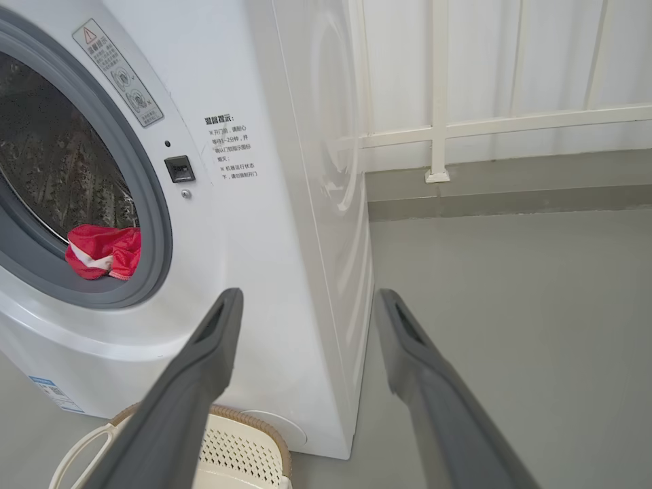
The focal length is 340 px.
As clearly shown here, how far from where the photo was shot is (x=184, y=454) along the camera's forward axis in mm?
59

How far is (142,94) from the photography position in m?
0.240

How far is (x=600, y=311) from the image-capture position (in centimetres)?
65.7

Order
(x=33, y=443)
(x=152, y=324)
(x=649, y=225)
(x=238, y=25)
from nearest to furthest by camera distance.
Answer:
1. (x=238, y=25)
2. (x=152, y=324)
3. (x=33, y=443)
4. (x=649, y=225)

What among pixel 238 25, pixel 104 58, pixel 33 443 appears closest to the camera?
pixel 238 25

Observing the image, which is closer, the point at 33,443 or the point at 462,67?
the point at 33,443

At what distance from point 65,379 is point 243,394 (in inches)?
13.74

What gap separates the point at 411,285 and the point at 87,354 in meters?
0.660

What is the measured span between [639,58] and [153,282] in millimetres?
1239

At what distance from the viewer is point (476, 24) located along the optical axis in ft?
2.913

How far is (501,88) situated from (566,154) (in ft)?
1.139

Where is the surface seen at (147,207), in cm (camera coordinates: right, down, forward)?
(-16.8, -3.4, 29.8)

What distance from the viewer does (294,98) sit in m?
0.257

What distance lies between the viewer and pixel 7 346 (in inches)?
19.31

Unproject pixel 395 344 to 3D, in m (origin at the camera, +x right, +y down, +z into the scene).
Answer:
(0.017, 0.025, 0.083)

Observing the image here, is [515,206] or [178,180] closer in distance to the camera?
[178,180]

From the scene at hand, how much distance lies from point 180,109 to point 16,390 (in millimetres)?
896

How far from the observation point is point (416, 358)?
7.6cm

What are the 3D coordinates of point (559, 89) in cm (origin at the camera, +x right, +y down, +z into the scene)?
(63.9, -42.6, 93.9)

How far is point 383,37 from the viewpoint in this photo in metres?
0.921

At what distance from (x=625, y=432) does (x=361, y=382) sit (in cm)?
37.3

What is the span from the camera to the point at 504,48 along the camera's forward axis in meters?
0.907
